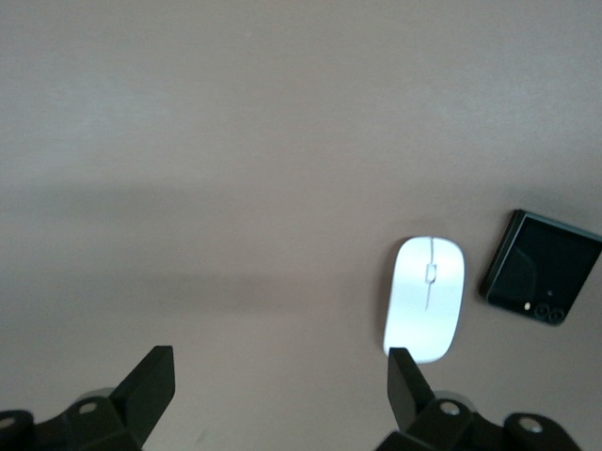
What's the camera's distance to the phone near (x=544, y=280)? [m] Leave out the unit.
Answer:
0.296
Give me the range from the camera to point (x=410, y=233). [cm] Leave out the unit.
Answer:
30.6
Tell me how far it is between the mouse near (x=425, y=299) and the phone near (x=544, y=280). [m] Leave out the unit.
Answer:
0.100
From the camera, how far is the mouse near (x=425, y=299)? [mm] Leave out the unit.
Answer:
291
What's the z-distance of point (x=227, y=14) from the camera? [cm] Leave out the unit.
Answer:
27.6
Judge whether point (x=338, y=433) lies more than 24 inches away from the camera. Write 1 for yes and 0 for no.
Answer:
0
